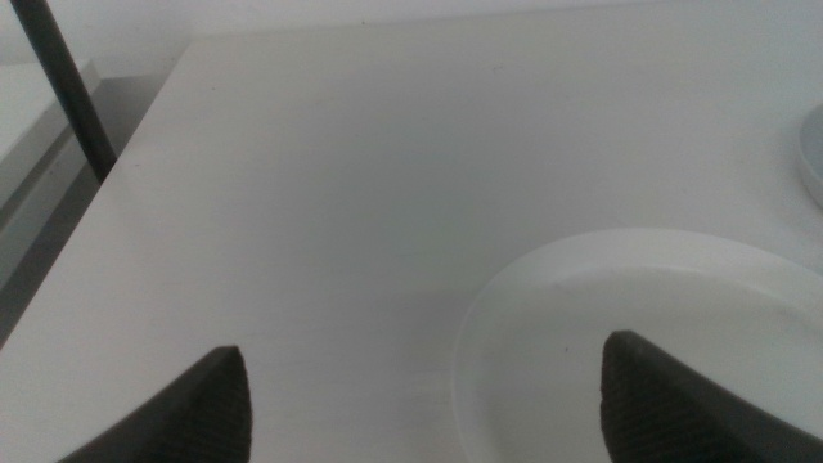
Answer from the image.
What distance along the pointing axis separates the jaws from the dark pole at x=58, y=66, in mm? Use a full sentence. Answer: For the fingertips to be even with the dark pole at x=58, y=66, the arm must advance 277 mm.
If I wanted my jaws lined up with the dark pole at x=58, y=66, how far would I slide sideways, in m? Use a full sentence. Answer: Measured sideways from the fingers, the position of the dark pole at x=58, y=66 is 0.223 m to the left.
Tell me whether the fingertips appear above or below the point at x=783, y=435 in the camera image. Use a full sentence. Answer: The fingertips appear above the point at x=783, y=435 in the camera image.
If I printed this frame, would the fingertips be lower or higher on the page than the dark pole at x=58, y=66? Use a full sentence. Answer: The fingertips are lower in the frame.
